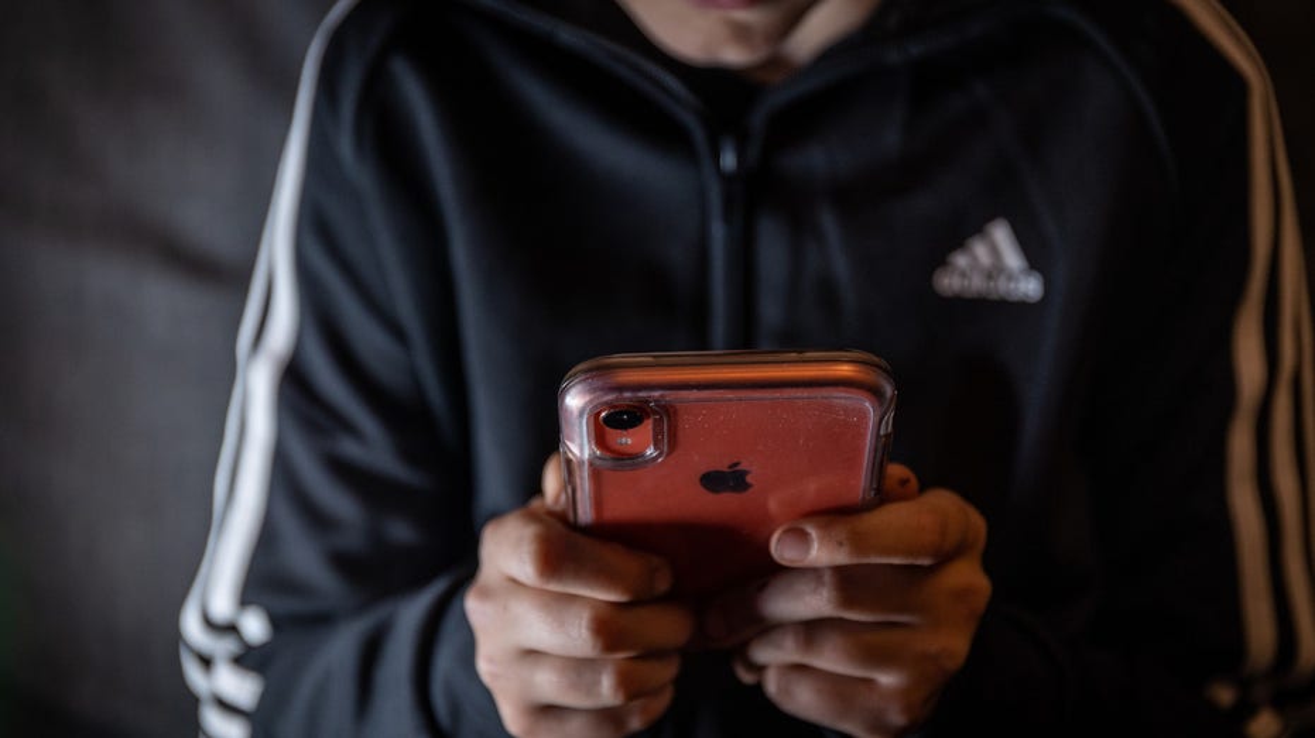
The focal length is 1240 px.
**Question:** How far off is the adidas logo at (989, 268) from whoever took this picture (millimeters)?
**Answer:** 441 mm

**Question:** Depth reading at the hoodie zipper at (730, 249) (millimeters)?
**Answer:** 433 mm

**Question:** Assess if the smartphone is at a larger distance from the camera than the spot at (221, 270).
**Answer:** no

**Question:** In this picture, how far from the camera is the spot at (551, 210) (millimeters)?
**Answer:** 447 mm

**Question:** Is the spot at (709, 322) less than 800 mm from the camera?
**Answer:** yes

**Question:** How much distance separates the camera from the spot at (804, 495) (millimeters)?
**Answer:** 343 mm

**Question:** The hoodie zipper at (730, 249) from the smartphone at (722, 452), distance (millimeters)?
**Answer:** 119 mm

